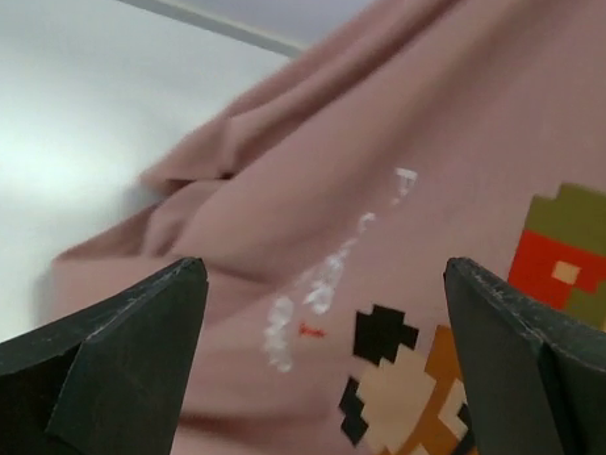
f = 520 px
Checking pixel (40, 236) against pixel (143, 75), the farther from the camera turns out to be pixel (143, 75).
In this image, the depth of pixel (100, 149) is roughly 18.1 inches.
Seen from the camera, pixel (79, 434) lies at a depth of 3.3 inches.
